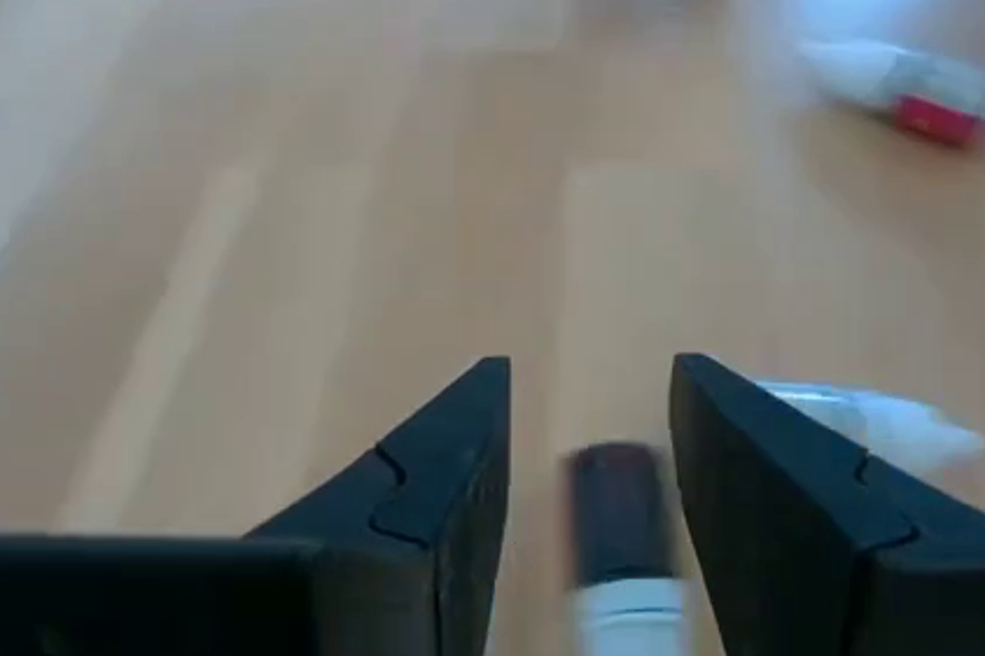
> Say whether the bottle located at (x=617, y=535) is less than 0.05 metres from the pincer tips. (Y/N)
Y
